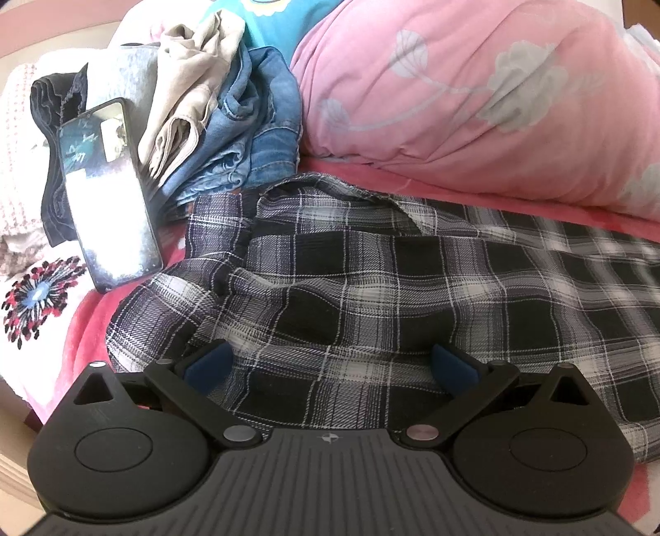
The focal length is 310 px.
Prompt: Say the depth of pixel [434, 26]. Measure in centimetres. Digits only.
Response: 20.1

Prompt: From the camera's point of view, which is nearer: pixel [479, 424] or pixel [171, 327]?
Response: pixel [479, 424]

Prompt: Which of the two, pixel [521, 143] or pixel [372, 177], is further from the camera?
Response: pixel [372, 177]

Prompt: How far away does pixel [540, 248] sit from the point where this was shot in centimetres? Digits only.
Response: 19.2

